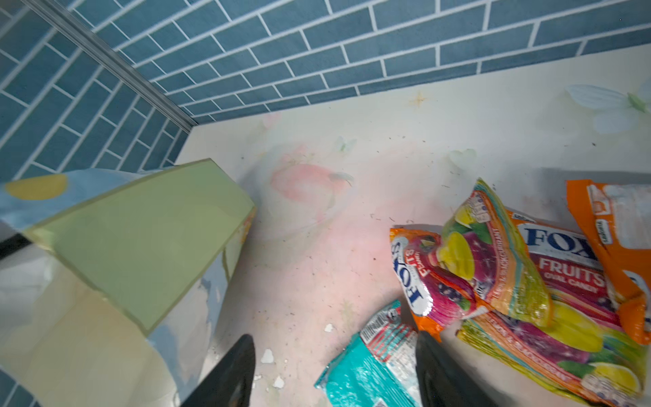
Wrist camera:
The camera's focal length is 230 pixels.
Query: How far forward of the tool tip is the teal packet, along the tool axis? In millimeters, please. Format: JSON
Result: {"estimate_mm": 76}
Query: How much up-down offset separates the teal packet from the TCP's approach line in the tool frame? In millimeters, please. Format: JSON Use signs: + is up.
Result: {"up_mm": -156}
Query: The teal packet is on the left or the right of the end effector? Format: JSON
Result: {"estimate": "right"}
